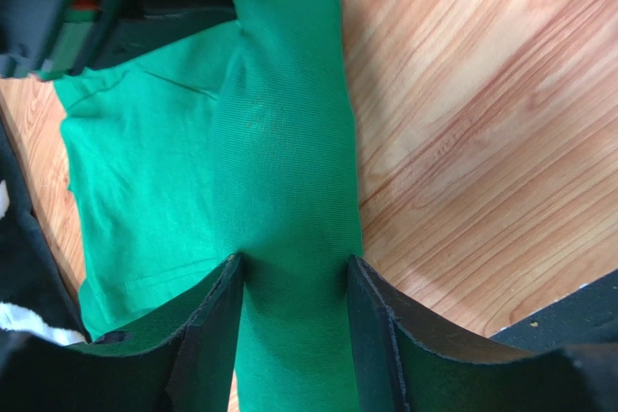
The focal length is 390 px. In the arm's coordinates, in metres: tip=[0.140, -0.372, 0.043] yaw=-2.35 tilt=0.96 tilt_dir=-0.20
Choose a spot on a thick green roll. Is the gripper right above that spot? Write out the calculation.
Thick green roll: pixel (296, 339)
Where the gripper would land: (296, 267)
Offset right in the image ≈ 0.003 m
Offset up in the image ≈ -0.026 m
Image right, in the arm's axes = (cos(yaw), sin(yaw)) = (cos(-2.35), sin(-2.35)) = (-0.703, -0.711)
Image up, in the arm's axes = (-sin(yaw), cos(yaw)) = (0.711, -0.703)
Move = offset right × image right + offset up × image up = 0.003 × (-0.703, -0.711) + (-0.026) × (0.711, -0.703) = (-0.021, 0.016) m
Goal = tip + move = (0.140, -0.372) + (-0.021, 0.016) = (0.119, -0.356) m
Distance to move = √((-0.021)² + 0.016²) = 0.026 m
Lined up (within 0.02 m)? 0.026 ≥ 0.02, so no
